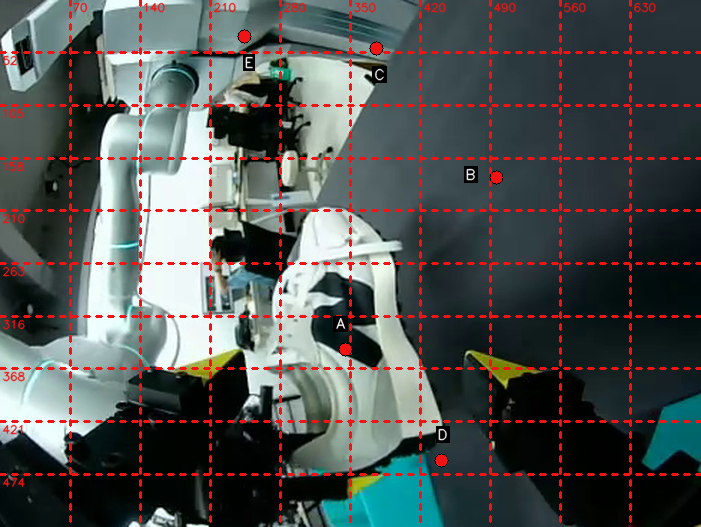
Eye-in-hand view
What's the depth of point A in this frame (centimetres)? It's roughly 23 centimeters from the lens.
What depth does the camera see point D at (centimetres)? 43 centimeters from the camera.
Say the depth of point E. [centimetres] Close to 49 centimeters.
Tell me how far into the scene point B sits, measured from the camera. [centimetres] The camera is 33 centimeters from point B.
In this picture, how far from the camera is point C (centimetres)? Roughly 71 centimeters from the viewpoint.
